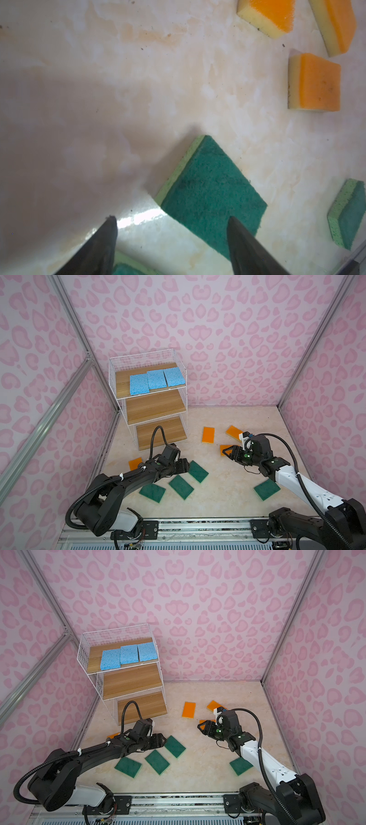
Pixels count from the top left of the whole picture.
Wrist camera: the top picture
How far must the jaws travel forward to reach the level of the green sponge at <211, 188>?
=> 40 mm
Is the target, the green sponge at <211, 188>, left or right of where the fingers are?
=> Right
